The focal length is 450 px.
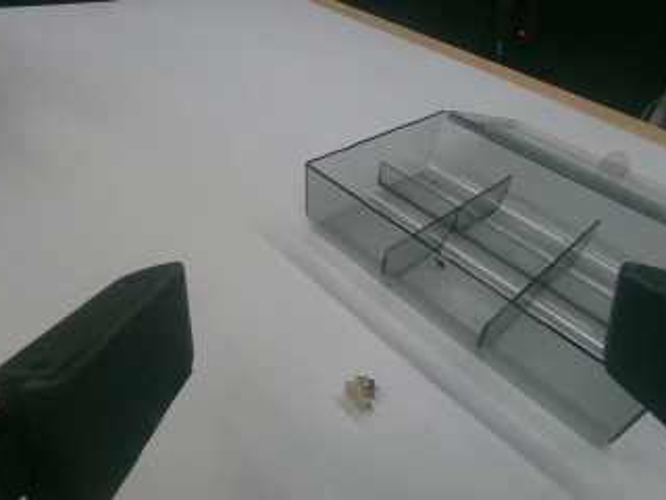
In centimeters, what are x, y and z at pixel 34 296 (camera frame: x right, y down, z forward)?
(-13.7, 2.2, 21.1)

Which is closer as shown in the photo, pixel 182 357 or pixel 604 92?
pixel 182 357

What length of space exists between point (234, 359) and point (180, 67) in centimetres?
33.8

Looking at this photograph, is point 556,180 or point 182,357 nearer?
point 182,357

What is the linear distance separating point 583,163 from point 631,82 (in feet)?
5.017

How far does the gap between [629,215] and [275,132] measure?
0.242 m

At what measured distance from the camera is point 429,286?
0.670 feet

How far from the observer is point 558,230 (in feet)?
0.878

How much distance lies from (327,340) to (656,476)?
13.9 cm

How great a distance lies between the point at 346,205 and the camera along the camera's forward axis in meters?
0.221

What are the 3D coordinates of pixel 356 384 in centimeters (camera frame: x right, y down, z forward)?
(1.0, 5.3, 17.8)

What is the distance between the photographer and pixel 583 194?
0.830 ft

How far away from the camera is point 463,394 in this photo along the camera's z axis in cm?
18.8

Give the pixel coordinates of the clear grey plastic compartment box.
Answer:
(492, 244)

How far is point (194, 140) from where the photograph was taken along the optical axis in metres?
0.328

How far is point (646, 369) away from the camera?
3.12 inches

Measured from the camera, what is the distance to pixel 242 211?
0.890ft

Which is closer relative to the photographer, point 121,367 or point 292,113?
point 121,367
